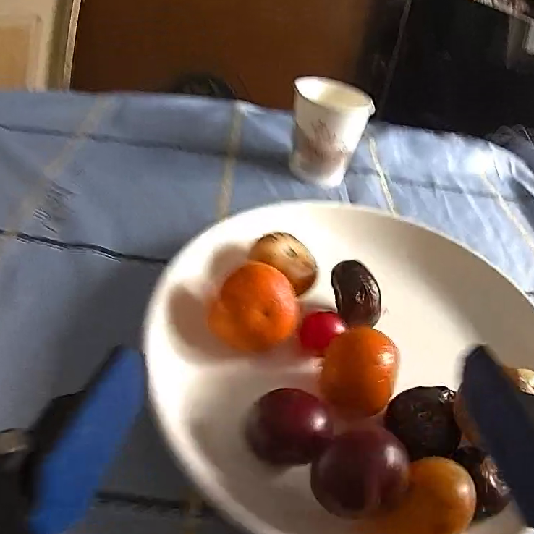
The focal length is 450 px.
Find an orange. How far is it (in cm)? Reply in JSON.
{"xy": [255, 304], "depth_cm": 22.0}
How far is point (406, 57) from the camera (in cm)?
109.7
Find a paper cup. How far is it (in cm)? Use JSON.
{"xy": [332, 111], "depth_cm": 37.2}
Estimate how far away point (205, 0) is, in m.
1.03
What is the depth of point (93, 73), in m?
1.08
